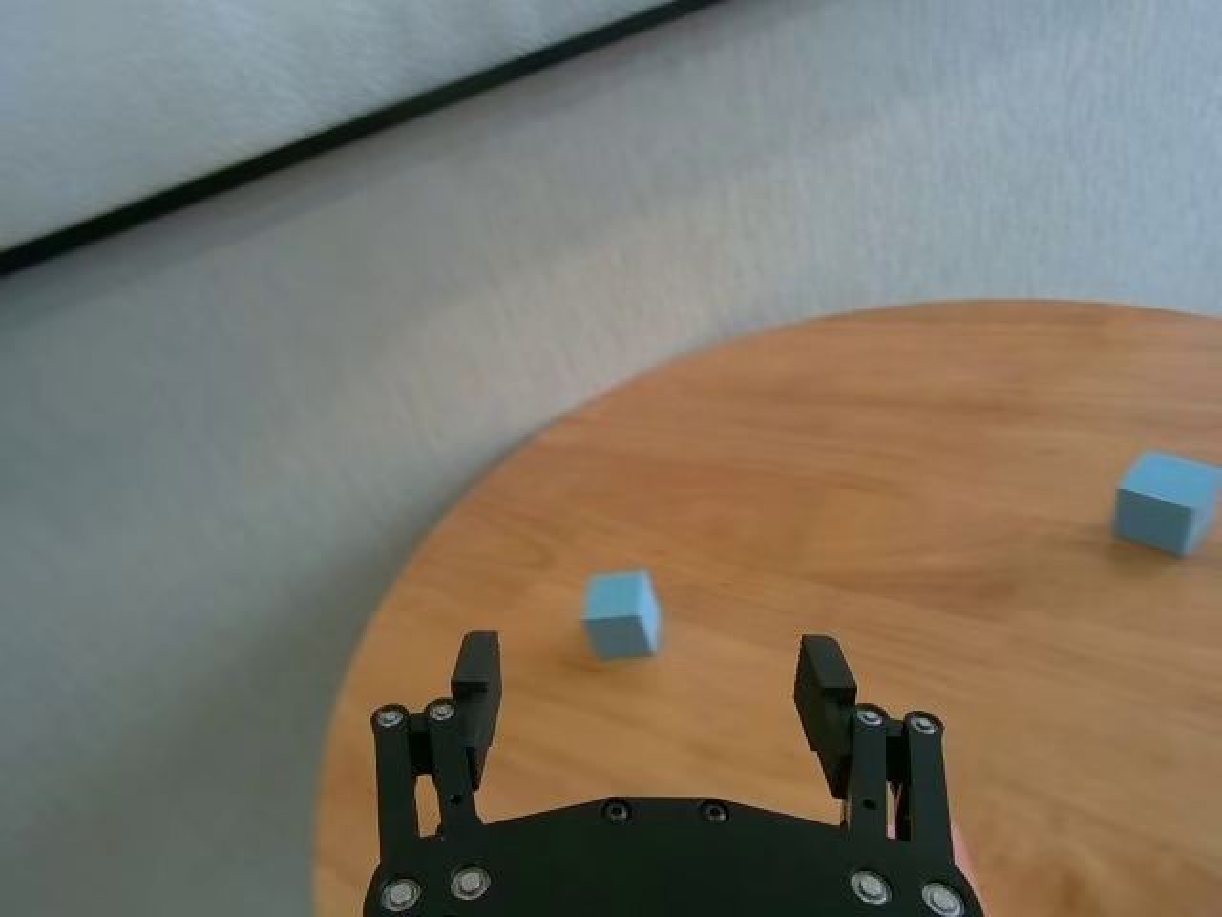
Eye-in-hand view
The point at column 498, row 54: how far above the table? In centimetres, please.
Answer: 25.3
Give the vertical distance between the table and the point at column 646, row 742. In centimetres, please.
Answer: 0.0
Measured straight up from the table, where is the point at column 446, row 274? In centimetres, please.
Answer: 13.9
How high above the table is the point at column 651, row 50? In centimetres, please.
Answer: 22.2
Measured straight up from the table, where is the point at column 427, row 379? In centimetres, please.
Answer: 7.6
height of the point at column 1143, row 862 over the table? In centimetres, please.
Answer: 0.0
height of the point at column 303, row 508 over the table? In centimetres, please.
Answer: 2.9
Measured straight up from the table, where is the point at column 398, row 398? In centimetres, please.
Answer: 7.2
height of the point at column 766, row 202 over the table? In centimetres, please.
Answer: 8.7
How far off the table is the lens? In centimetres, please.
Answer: 28.5
